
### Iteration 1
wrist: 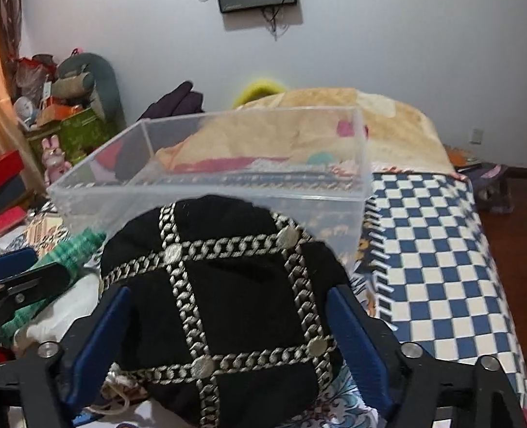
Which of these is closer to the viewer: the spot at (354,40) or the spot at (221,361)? spot at (221,361)

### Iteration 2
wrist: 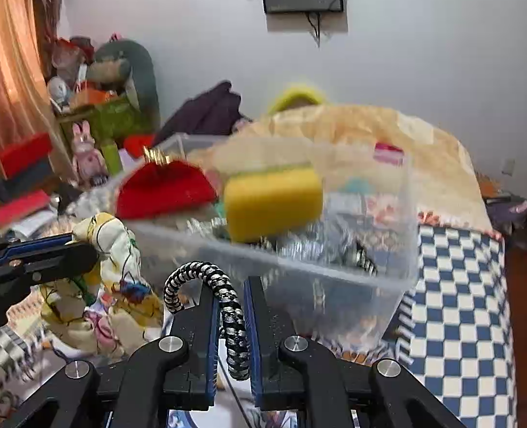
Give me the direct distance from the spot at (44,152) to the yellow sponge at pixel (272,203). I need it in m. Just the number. 1.22
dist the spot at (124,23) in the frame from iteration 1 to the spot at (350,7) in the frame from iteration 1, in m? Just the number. 1.28
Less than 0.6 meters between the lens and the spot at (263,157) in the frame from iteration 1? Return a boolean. true
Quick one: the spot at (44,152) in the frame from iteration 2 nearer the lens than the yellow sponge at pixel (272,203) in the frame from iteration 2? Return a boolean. false
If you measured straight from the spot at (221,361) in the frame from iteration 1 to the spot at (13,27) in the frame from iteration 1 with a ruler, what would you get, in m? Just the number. 2.47
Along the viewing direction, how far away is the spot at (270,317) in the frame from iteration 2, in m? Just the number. 0.09
